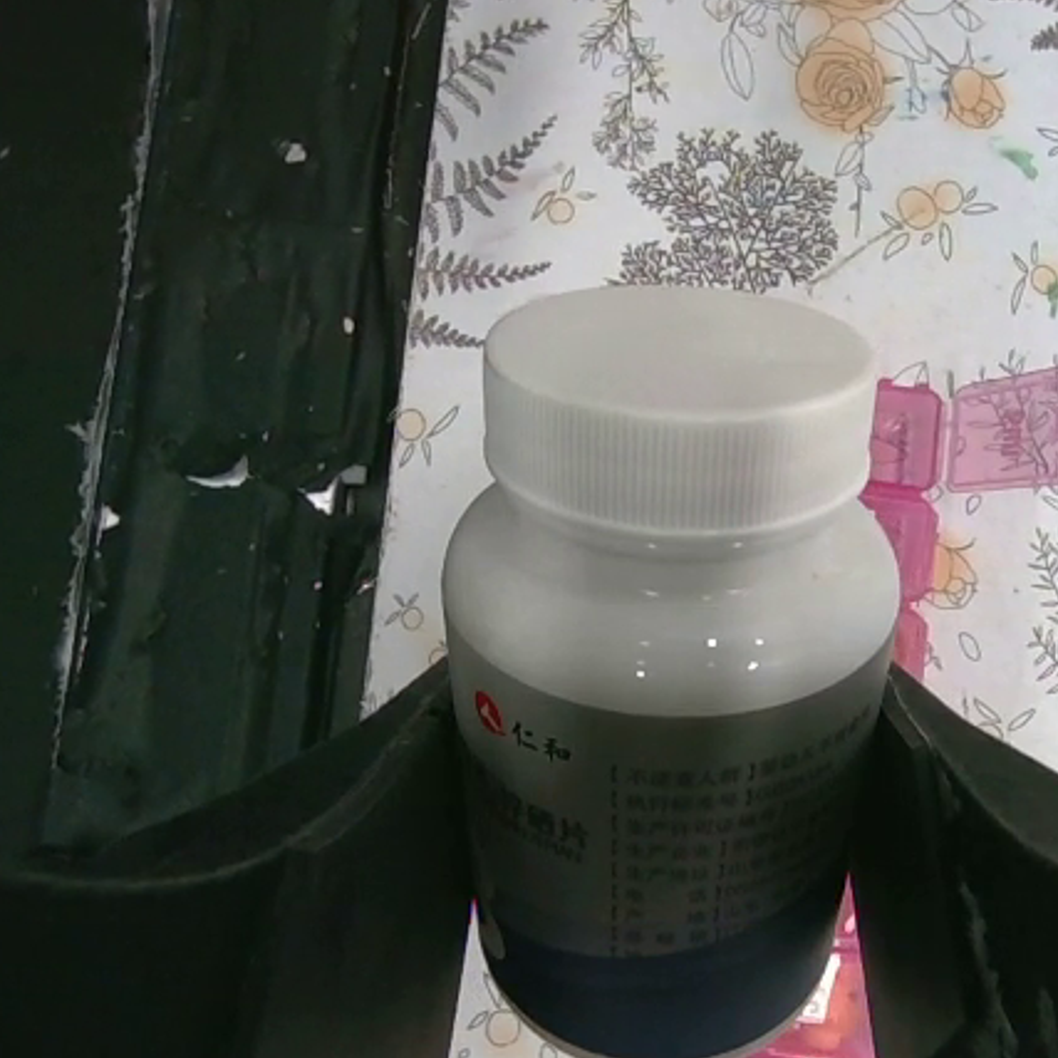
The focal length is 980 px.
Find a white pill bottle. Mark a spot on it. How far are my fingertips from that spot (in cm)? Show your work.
Where the fingertips would meet: at (668, 664), depth: about 14.9 cm
White pill bottle: at (672, 571), depth: about 9.0 cm
Forward = object depth - fingertip depth = 9.0 - 14.9 = -5.9 cm
Right of the fingertips: about 0.1 cm
Down from the fingertips: about -1.6 cm
Distance = sqrt(forward^2 + right^2 + down^2) = sqrt((-5.9)^2 + 0.1^2 + (-1.6)^2) = 6.1 cm
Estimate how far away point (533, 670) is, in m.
0.093
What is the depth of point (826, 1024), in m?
0.232
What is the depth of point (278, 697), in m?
0.256
